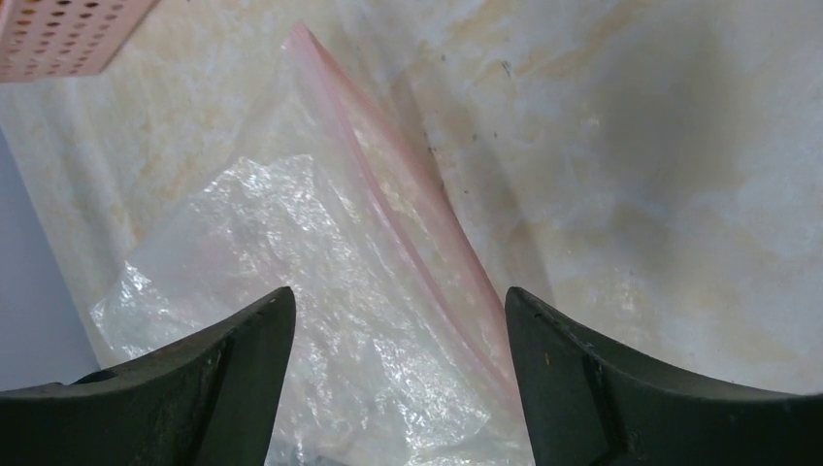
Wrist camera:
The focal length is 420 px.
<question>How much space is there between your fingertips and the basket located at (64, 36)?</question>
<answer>33.3 cm</answer>
